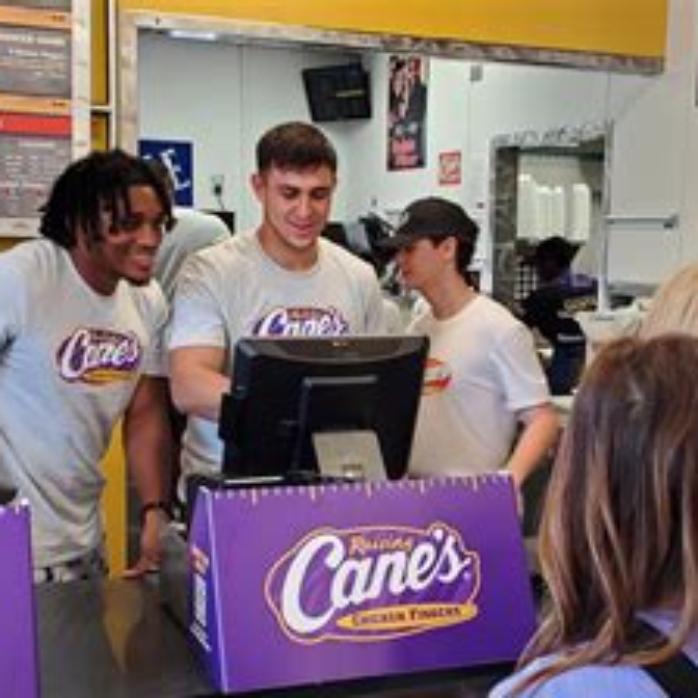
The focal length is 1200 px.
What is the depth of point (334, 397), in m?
1.823
